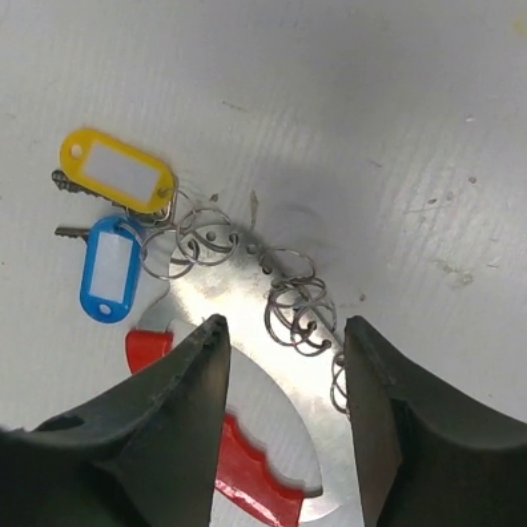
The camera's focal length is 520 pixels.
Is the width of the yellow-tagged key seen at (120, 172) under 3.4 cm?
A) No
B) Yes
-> B
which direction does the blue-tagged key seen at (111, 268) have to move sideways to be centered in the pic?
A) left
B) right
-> B
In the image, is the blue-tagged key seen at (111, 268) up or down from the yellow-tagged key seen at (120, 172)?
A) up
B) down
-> B
